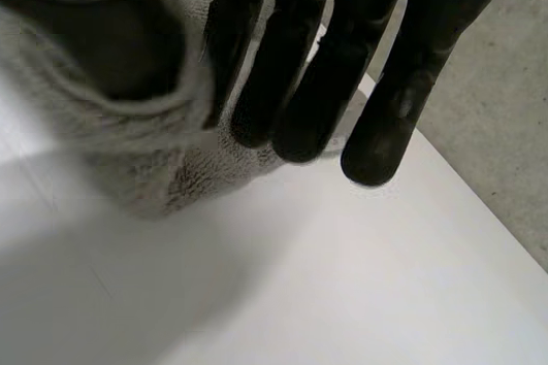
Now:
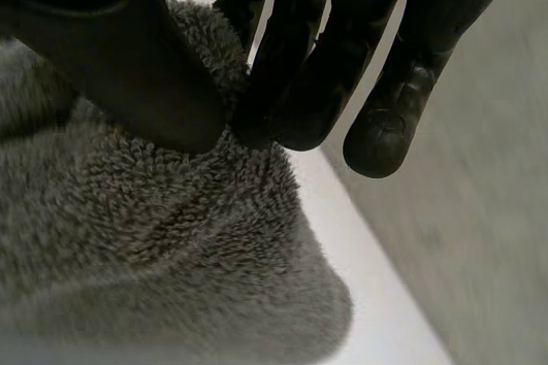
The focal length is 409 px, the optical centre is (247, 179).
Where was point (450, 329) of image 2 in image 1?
[463, 156]
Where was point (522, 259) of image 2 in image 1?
[531, 64]
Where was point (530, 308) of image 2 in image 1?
[543, 114]
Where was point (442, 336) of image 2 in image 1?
[456, 165]
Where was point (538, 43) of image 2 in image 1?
out of view
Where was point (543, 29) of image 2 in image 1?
out of view
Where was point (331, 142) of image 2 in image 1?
out of view
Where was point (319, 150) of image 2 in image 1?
hidden
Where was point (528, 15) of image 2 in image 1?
out of view
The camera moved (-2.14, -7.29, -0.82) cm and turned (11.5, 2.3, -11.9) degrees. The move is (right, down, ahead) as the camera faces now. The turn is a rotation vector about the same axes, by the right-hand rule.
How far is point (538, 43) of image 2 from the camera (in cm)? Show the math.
Same point in image 1: out of view, so can't triangulate
Depth ≈ 53.7 cm
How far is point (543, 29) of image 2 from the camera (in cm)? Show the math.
Same point in image 1: out of view, so can't triangulate
Depth ≈ 53.5 cm
